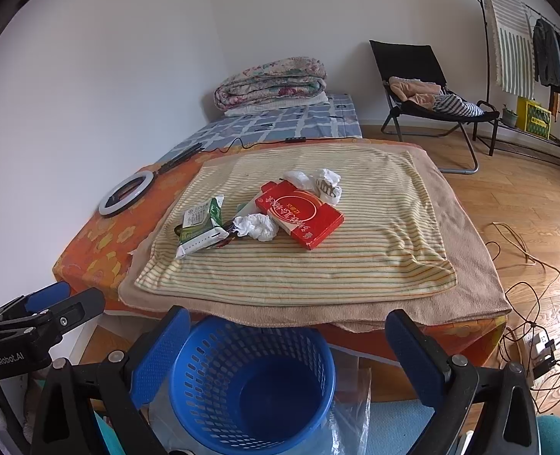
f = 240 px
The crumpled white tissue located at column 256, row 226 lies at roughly 0.378 meters from the camera.
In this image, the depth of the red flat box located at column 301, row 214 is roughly 0.367 meters.
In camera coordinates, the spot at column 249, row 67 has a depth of 1.671 meters.
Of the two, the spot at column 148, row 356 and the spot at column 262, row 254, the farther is the spot at column 262, row 254.
